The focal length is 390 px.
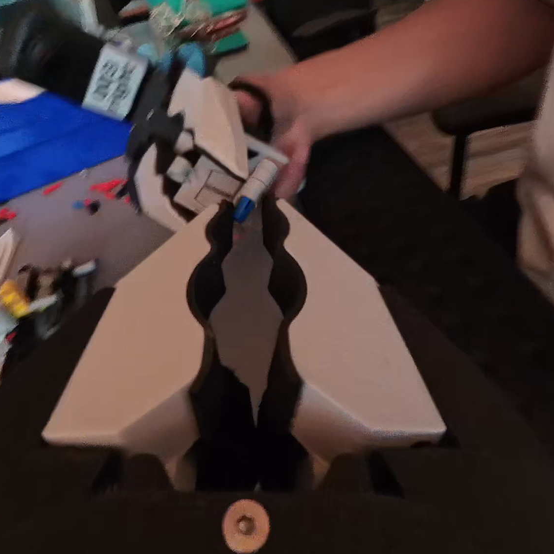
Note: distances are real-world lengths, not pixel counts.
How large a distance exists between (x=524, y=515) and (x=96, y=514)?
0.058m

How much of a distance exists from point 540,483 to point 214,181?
0.131 metres

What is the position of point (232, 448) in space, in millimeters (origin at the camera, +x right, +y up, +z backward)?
(-23, -82, -195)

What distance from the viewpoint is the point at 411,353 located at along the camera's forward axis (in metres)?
0.082

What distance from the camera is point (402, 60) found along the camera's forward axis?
32.2 cm

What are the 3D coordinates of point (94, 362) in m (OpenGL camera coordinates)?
(-0.036, -0.016, -0.076)

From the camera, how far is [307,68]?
1.040 ft

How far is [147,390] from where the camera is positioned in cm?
7.1

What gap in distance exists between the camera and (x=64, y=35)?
0.206 meters

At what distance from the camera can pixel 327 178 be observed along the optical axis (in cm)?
32.0

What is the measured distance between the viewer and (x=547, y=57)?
1.092 feet

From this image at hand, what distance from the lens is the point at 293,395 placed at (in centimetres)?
7.3

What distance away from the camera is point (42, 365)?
0.074 metres

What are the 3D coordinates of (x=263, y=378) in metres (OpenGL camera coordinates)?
(-0.009, -0.055, -0.221)
